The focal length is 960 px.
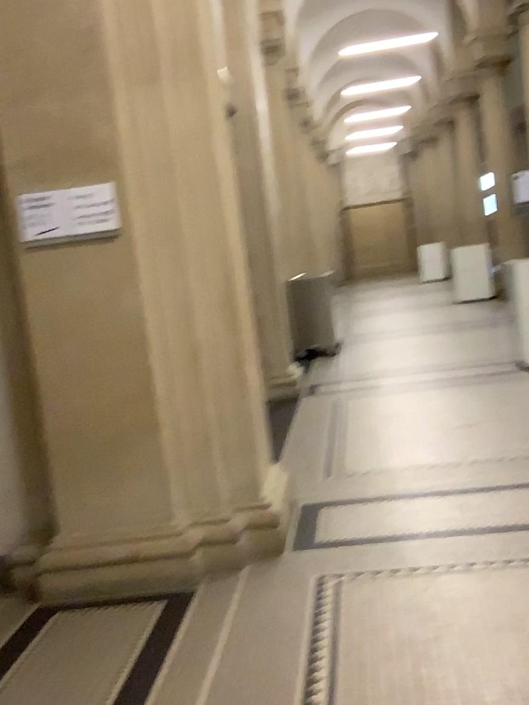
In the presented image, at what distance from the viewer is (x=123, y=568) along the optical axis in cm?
429

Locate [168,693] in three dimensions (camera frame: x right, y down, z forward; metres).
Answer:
(-0.32, 1.14, 3.23)

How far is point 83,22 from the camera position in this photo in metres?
4.13

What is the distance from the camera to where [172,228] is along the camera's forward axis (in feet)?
14.4

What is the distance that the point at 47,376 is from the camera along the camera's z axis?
4287mm

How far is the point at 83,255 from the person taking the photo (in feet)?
13.7

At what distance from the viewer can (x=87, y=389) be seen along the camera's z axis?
4251 mm

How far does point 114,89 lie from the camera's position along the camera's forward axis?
13.7ft

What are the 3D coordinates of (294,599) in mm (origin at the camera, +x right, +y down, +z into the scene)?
(120, 1014, 3948)

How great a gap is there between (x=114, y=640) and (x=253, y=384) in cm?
153

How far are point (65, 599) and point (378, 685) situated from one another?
5.55 ft

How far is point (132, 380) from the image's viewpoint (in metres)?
4.26

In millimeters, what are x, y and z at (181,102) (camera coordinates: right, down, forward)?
(-385, -1163, 4430)

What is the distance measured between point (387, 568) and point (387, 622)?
598 mm

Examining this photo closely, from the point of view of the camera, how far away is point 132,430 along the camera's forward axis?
4296 millimetres
